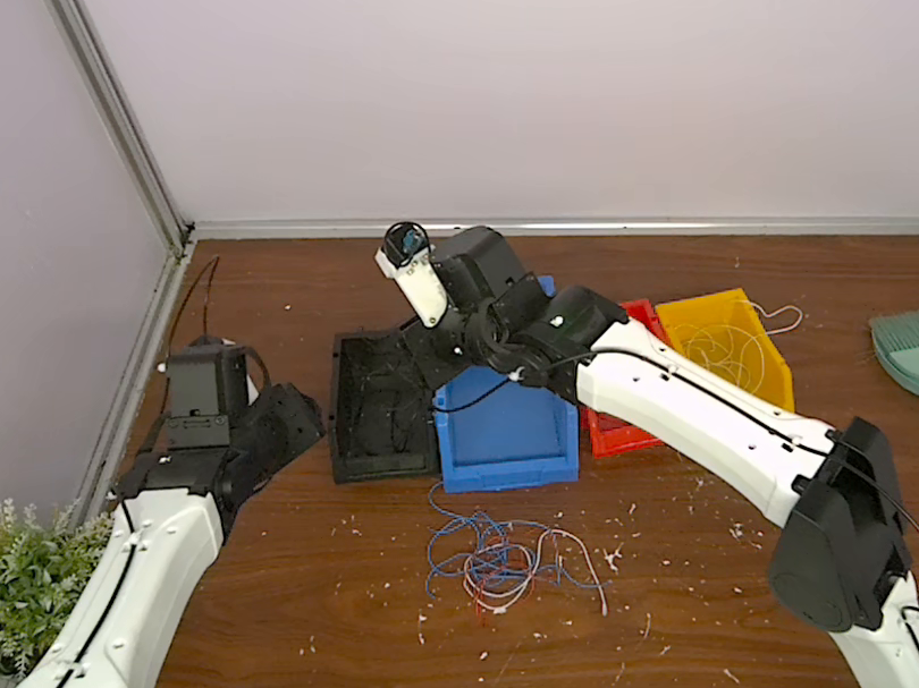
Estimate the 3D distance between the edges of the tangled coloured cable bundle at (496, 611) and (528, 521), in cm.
10.2
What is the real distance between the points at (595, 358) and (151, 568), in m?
0.326
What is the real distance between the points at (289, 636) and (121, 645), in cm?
43.6
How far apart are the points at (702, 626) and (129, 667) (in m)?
0.598
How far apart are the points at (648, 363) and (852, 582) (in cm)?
19.6
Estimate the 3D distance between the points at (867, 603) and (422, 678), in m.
0.472
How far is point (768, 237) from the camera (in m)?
1.244
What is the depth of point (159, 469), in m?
0.607
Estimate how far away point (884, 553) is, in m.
0.565
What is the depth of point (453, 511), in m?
0.940
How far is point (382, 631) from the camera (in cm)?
86.7
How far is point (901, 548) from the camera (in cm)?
58.9
